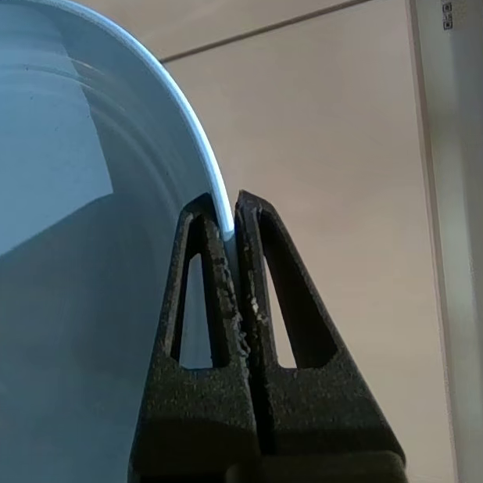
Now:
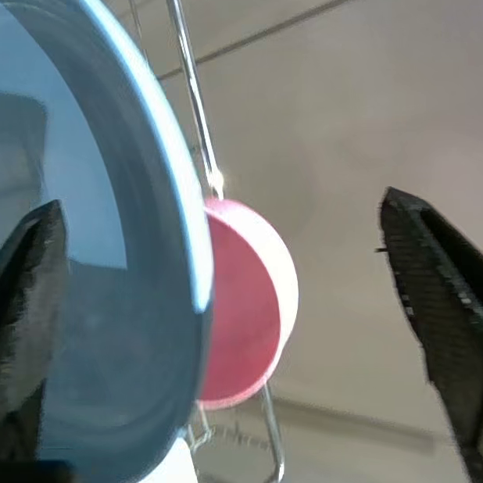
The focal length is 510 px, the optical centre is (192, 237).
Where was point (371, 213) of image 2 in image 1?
hidden
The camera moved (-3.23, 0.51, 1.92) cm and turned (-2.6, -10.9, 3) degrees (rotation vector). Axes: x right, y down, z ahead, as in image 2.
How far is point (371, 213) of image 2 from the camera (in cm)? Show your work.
Same point in image 1: hidden, so can't triangulate
Estimated depth ≈ 34.4 cm
